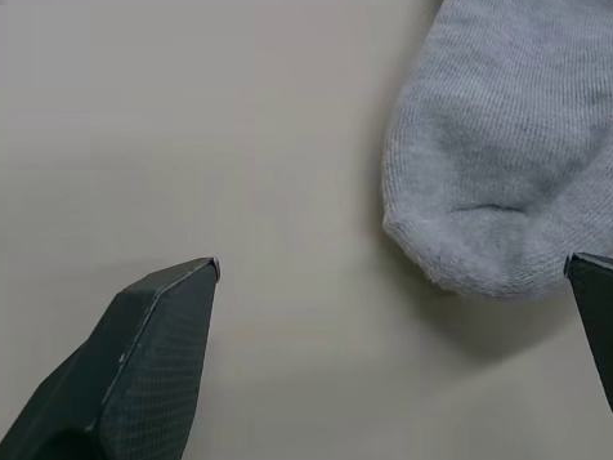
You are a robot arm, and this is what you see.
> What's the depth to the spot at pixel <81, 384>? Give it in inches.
The spot at pixel <81, 384> sits about 2.4 in away.
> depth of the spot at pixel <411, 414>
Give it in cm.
Somewhere near 11.2 cm.
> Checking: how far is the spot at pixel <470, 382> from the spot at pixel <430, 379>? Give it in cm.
It's about 1.0 cm.
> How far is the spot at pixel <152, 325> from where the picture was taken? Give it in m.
0.071 m or so.
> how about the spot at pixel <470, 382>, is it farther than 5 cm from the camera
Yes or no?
yes
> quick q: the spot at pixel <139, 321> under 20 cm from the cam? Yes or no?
yes
